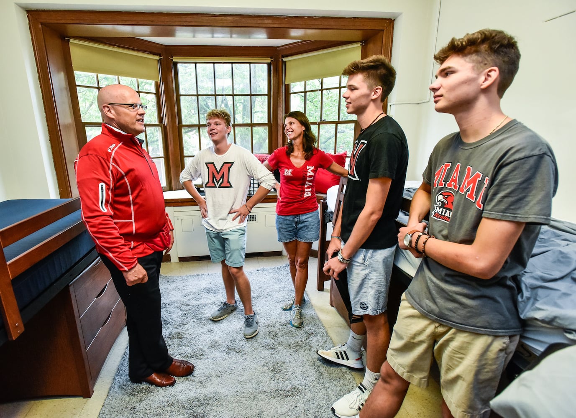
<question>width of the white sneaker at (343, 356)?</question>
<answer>0.4ft</answer>
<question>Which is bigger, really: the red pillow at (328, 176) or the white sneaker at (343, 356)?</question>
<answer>The red pillow</answer>
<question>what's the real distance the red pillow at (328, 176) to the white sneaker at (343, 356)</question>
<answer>5.2ft</answer>
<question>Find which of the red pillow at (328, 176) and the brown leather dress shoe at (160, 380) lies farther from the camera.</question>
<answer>The red pillow</answer>
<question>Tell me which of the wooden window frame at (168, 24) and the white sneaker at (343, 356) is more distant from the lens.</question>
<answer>The wooden window frame</answer>
